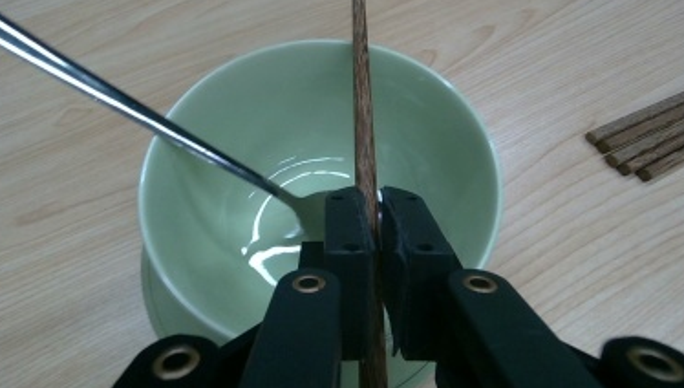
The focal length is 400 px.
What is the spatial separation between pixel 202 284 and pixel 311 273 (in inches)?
2.89

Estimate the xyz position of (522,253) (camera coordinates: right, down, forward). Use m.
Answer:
(0.088, 0.029, 0.195)

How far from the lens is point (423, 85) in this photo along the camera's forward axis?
0.158m

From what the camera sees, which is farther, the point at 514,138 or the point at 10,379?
the point at 514,138

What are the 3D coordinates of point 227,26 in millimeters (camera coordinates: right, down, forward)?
(-78, -114, 269)

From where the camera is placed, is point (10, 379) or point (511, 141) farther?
point (511, 141)

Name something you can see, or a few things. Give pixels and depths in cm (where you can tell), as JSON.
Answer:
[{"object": "brown wooden chopstick", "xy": [363, 97]}, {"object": "metal spoon", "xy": [108, 97], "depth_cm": 12.9}, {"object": "pale green bowl", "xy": [245, 143], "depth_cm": 17.2}]

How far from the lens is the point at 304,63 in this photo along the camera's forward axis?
16.6 cm

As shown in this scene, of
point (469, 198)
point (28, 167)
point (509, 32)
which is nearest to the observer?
point (469, 198)

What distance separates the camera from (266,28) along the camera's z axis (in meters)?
0.270

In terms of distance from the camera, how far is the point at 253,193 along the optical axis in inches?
7.34

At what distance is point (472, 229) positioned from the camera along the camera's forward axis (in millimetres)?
137

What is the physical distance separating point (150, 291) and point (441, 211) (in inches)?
5.30

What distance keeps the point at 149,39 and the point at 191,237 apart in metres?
0.181

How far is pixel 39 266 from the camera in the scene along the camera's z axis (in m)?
0.185

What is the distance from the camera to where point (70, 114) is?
0.754 ft

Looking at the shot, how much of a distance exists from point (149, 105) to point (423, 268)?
21.6 centimetres

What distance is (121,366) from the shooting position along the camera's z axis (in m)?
0.165
